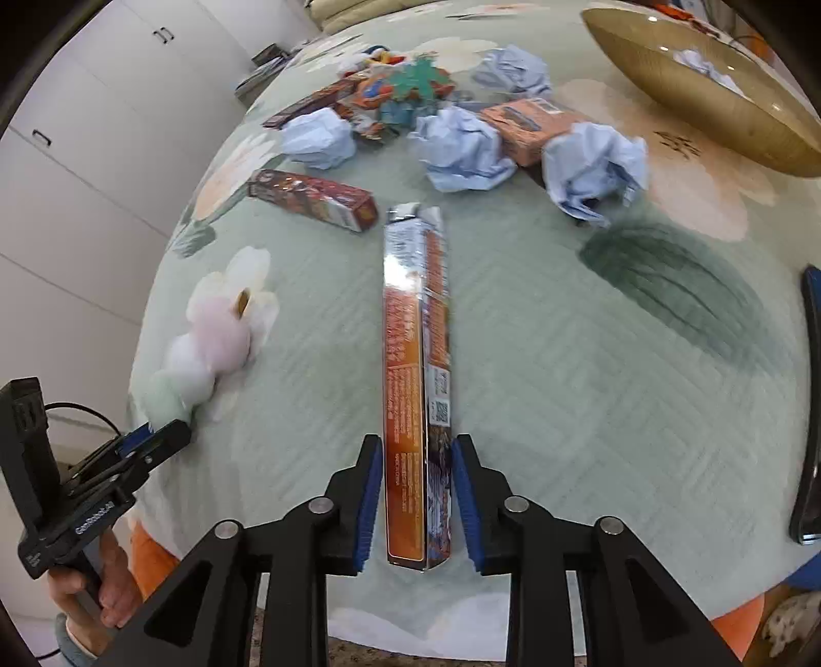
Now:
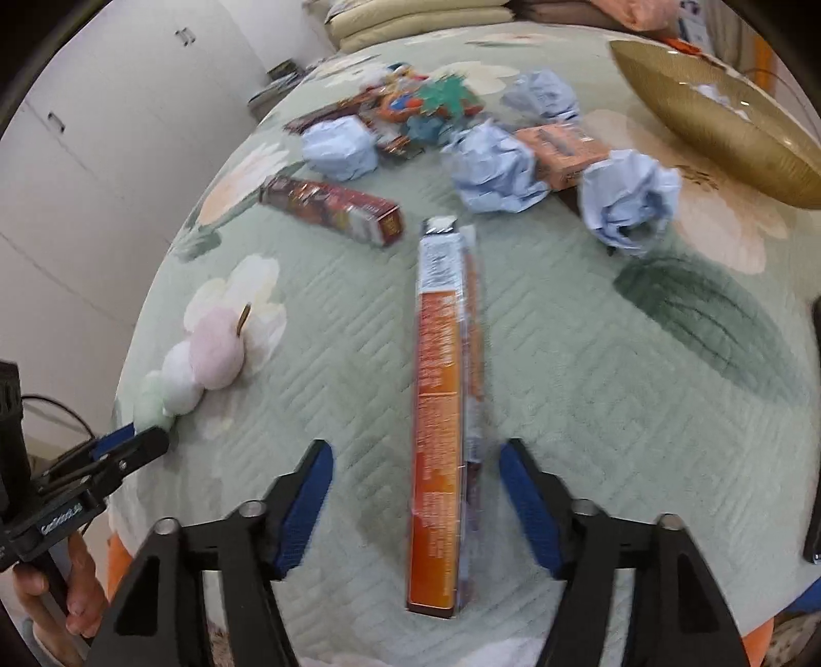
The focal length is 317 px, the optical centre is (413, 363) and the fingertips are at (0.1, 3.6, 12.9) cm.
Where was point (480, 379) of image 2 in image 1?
[445, 350]
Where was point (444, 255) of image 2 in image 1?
[406, 239]
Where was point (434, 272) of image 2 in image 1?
[397, 256]
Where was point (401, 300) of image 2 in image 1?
[376, 283]
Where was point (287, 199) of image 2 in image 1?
[273, 192]
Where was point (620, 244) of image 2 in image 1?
[583, 216]
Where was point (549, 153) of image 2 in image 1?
[513, 131]
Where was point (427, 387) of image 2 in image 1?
[393, 361]
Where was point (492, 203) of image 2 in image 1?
[458, 184]
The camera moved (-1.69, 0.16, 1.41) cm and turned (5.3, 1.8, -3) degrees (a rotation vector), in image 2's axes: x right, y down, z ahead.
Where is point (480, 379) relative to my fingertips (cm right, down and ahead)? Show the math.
Same point in image 1: (445, 350)
Lens distortion: small
Without the rotation = (445, 350) rotated by (-5.3, -1.8, 3) degrees = (435, 381)
Disparity in x = 435 − 480 = -45 px
Pixels from centre = 435 − 413 = 22 px
Depth = (focal length × move right − pixels from centre × move ahead) / disparity = (317 × (-1.69) − 22 × 1.41) / (-45) = (-535.73 − 31.02) / (-45) = -566.75 / (-45) = 12.6 cm
Right of the camera = (x − centre x) × depth / focal length = (480 − 413) × 12.6 / 317 = 2.7 cm
Down from the camera = (y − centre y) × depth / focal length = (379 − 363) × 12.6 / 317 = 0.6 cm
From the fingertips = (right, down, depth) − fingertips = (2.7, 0.6, 12.6) − (0.1, 3.6, 12.9) = (2.6, -3.0, -0.3) cm
If I closed now, would that point be between the fingertips? no
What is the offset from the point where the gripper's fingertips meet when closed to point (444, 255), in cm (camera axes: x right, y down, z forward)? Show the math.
Same point in image 1: (406, 239)
Lens distortion: small
Without the rotation = (406, 239) rotated by (-5.3, -1.8, 3) degrees = (402, 271)
Disparity in x = 402 − 444 = -42 px
Pixels from centre = 402 − 413 = -11 px
Depth = (focal length × move right − pixels from centre × move ahead) / disparity = (317 × (-1.69) − (-11) × 1.41) / (-42) = (-535.73 − (-15.51)) / (-42) = -520.22 / (-42) = 12.4 cm
Right of the camera ≈ 1.3 cm
Down from the camera ≈ -4.4 cm
From the fingertips = (right, down, depth) − fingertips = (1.3, -4.4, 12.4) − (0.1, 3.6, 12.9) = (1.2, -8.0, -0.5) cm
If I closed now, would that point be between the fingertips? no
